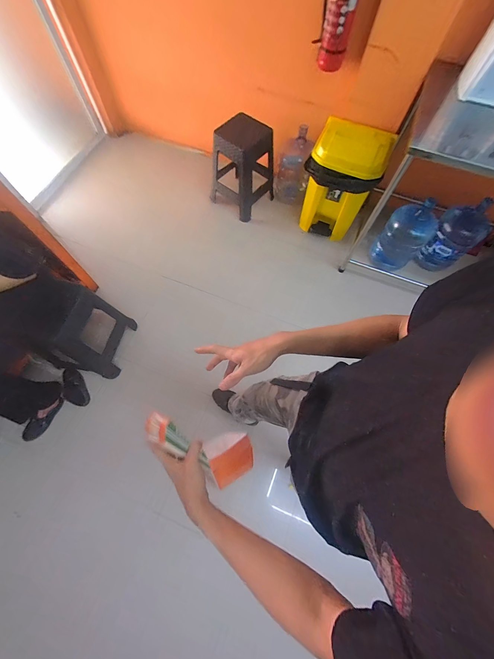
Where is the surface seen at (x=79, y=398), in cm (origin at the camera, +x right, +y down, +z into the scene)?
(-96.2, 39.9, 150.1)

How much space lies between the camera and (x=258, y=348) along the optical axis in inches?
19.17

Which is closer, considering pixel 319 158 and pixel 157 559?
pixel 319 158

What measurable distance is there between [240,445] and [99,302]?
46.49 inches

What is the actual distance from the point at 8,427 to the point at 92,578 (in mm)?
1196

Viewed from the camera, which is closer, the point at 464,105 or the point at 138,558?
the point at 464,105

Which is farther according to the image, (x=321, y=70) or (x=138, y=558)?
(x=138, y=558)

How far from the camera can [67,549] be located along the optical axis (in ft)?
5.555

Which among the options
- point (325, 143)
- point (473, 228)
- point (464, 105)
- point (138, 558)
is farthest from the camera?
point (138, 558)

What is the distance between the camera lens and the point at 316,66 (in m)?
1.489

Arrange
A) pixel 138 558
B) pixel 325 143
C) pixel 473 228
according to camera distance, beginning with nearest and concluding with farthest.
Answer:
1. pixel 325 143
2. pixel 473 228
3. pixel 138 558

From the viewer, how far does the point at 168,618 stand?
178.5cm

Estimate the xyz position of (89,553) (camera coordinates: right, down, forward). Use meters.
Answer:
(-1.062, 1.505, 1.758)

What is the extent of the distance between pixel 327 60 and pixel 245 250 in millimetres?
1283

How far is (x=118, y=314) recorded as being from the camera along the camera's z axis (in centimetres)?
148.8

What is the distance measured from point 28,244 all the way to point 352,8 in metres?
1.909

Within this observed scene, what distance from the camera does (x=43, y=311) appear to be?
1.264 m

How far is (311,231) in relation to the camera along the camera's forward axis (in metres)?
1.986

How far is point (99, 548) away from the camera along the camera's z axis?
1806mm

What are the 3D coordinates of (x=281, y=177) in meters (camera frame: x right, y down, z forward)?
(0.261, -1.136, 1.955)

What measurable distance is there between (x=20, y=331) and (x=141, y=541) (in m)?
1.638

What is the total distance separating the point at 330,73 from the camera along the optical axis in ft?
4.906

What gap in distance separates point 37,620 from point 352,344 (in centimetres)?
242.3
